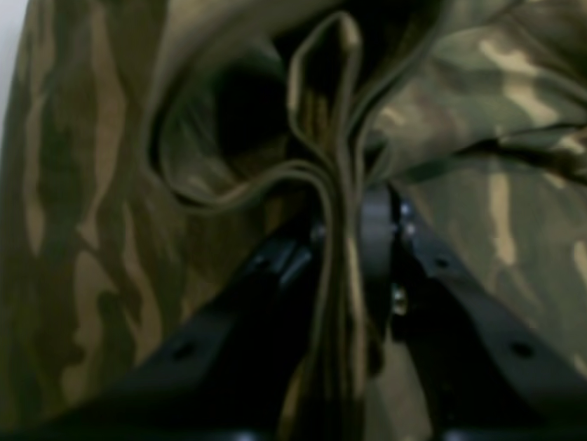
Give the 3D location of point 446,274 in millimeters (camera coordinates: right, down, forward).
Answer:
(32, 12, 77)

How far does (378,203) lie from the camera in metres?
0.098

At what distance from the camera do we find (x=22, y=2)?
21.4 cm

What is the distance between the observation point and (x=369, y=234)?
0.095m

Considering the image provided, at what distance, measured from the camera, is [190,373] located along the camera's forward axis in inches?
2.41

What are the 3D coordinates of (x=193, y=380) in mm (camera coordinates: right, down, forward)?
(-14, 24, 60)

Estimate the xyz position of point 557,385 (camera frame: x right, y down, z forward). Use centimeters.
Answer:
(3.9, 2.4, 5.0)

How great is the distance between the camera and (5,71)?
0.678 ft

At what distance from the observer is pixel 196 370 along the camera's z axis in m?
0.062

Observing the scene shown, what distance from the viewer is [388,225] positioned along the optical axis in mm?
96

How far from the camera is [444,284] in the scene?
2.89 inches

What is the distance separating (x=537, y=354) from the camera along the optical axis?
0.185 feet
